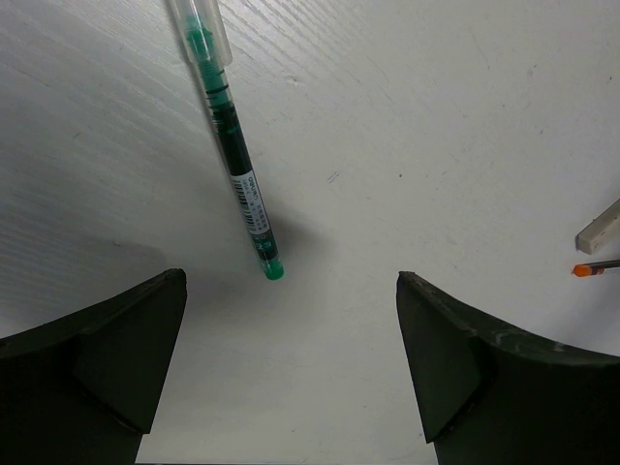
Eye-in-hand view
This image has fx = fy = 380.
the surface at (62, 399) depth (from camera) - 0.07 m.
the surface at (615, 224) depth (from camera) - 0.29 m.
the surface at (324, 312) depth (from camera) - 0.22 m.
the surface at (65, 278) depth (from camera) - 0.15 m.
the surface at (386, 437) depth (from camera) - 0.33 m.
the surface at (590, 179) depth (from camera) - 0.27 m.
